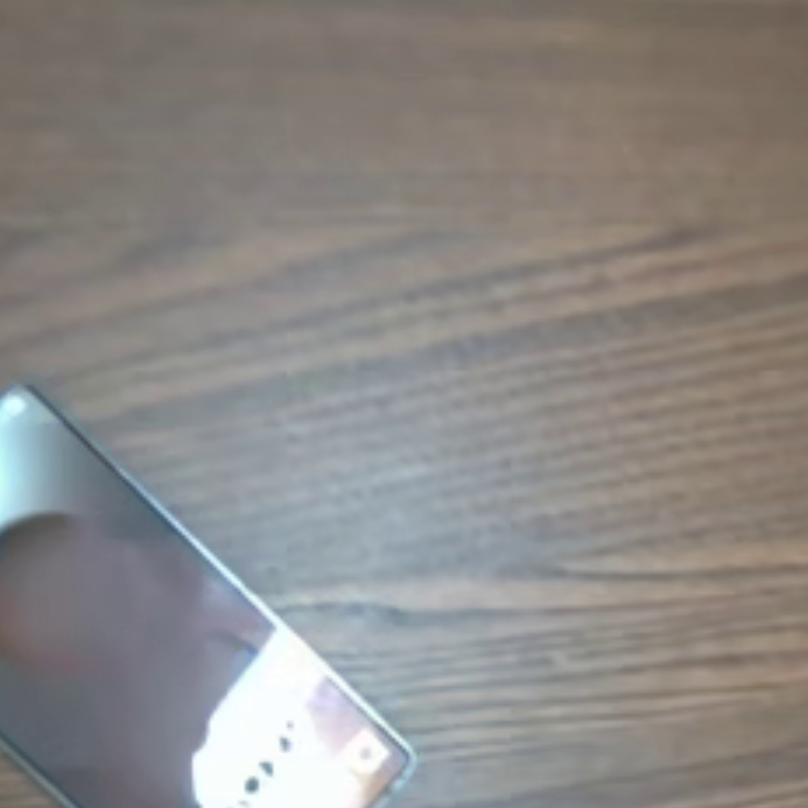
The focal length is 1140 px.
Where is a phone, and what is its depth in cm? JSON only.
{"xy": [26, 571], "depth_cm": 32.5}
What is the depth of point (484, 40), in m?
0.41
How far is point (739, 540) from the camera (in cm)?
40.6
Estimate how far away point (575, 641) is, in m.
0.38
